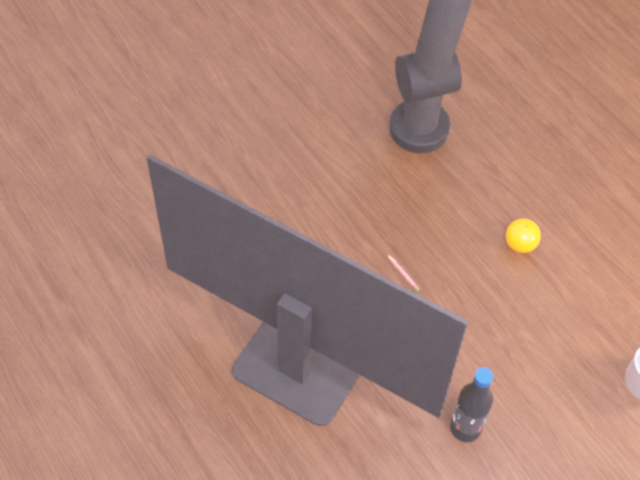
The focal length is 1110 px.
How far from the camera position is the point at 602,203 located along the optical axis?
7.726 ft

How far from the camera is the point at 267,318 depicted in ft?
6.660

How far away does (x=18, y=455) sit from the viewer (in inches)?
80.06

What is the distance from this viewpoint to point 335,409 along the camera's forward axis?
2.084 m

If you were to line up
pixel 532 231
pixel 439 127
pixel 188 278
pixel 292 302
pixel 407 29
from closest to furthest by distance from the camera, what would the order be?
pixel 292 302, pixel 188 278, pixel 532 231, pixel 439 127, pixel 407 29

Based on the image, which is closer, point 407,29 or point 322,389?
point 322,389

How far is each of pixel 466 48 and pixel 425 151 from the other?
0.325 meters

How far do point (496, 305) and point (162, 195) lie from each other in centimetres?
73.9

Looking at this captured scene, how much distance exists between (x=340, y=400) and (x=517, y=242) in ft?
1.611

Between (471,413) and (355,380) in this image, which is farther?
(355,380)

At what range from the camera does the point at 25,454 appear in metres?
2.035

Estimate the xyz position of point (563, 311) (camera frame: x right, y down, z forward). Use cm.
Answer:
(48.7, 14.3, 221.6)

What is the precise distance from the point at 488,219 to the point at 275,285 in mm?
615

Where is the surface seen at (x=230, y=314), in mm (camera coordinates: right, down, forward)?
(-177, 148, 2196)

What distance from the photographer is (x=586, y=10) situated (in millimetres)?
2646

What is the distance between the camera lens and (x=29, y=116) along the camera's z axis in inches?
96.17

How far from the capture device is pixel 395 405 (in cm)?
210.2
